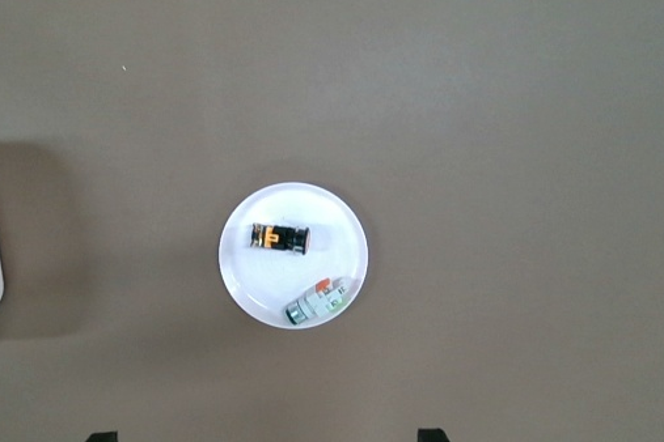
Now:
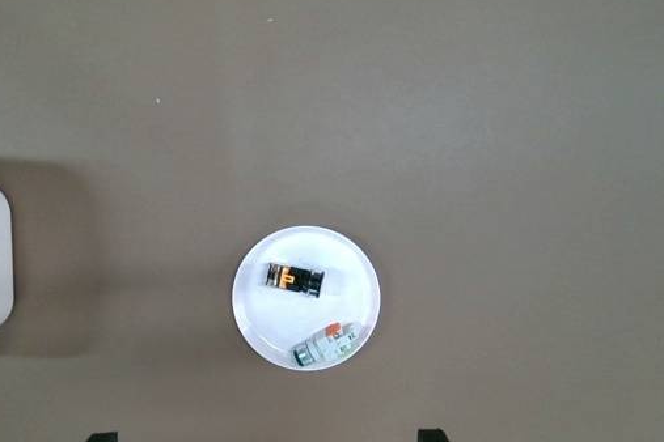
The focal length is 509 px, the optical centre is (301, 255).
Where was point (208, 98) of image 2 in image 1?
[175, 60]
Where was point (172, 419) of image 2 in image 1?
[172, 386]
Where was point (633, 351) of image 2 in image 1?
[626, 281]
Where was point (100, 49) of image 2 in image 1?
[58, 18]
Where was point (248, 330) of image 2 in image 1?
[237, 291]
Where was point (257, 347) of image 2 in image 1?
[248, 308]
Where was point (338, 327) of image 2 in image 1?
[328, 282]
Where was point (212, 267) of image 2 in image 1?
[197, 233]
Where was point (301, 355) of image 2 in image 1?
[293, 313]
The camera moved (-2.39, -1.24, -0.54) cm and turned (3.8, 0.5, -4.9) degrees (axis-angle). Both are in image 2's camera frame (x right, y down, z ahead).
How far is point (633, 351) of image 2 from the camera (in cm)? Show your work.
In image 1: (626, 281)
Lens distortion: small
With the camera's turn undone = (626, 281) rotated by (-3.8, -0.5, 4.9) degrees = (617, 342)
Parallax in x = 617 - 633 = -16 px
Pixels from centre = 617 - 301 = 316 px
Depth = (focal length * move right - pixels from centre * move ahead) / parallax = (509 * (-2.39) - 316 * (-0.54)) / (-16) = (-1216.51 - (-170.64)) / (-16) = -1045.87 / (-16) = 65.4 cm
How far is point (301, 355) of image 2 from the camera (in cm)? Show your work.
In image 1: (293, 313)
Lens distortion: small
With the camera's turn undone = (293, 313) rotated by (-3.8, -0.5, 4.9) degrees = (282, 346)
Parallax in x = 282 - 301 = -19 px
Pixels from centre = 282 - 301 = -19 px
Depth = (focal length * move right - pixels from centre * move ahead) / parallax = (509 * (-2.39) - (-19) * (-0.54)) / (-19) = (-1216.51 - 10.26) / (-19) = -1226.77 / (-19) = 64.6 cm
